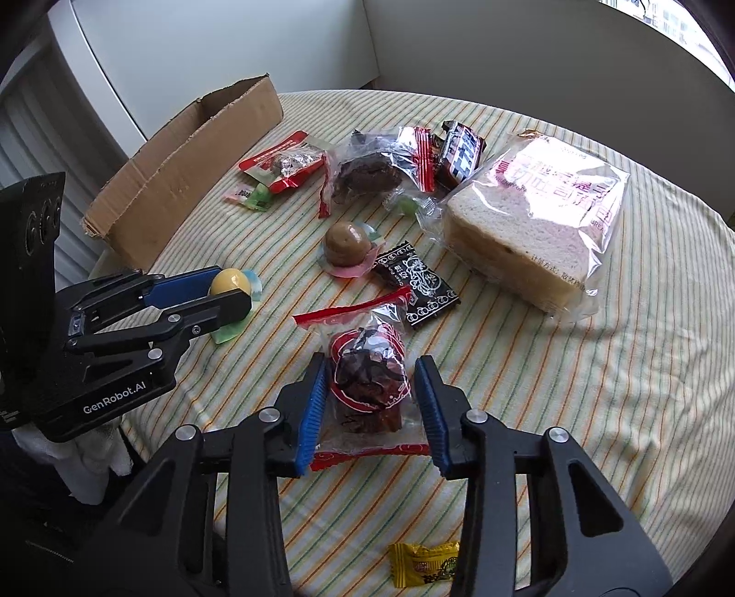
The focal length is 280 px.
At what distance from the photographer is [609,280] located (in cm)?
12.3

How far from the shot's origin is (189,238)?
0.207m

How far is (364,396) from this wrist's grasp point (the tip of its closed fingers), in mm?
33

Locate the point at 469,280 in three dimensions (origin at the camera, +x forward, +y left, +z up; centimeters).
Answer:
(14.2, -5.3, 0.5)

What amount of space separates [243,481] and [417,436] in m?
0.069

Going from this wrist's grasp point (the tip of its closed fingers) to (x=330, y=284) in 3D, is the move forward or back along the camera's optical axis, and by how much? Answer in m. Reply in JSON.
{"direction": "forward", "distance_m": 0.026}

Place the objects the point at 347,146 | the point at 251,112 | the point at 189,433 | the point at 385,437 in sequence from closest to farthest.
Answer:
the point at 189,433 → the point at 385,437 → the point at 347,146 → the point at 251,112

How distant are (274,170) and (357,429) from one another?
0.203 meters

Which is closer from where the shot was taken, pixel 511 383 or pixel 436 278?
pixel 511 383

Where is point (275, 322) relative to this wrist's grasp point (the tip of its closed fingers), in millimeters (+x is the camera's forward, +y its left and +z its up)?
(21, 53, 19)

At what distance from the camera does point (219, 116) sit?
20.6 centimetres

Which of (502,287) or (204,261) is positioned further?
(204,261)

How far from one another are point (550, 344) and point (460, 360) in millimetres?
48

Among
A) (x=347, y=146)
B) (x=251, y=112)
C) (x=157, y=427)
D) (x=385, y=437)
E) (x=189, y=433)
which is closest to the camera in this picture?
(x=189, y=433)

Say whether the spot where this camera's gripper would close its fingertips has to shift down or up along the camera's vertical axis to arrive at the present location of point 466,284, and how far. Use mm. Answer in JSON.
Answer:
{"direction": "up", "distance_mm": 40}

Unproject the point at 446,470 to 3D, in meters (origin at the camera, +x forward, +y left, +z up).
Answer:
(0.062, -0.021, -0.048)

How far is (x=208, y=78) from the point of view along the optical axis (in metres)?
0.303

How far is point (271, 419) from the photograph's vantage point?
74mm

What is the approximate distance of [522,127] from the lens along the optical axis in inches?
7.98

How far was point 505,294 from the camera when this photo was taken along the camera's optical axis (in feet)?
0.440

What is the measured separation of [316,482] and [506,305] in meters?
0.125

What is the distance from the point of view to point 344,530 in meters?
0.091

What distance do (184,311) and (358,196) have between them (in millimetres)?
130

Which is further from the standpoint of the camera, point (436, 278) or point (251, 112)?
point (251, 112)

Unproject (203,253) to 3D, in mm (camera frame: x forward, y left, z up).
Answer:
(192, 129, 29)

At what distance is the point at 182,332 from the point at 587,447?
19.6cm

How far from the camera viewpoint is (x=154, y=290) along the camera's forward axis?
0.137 m
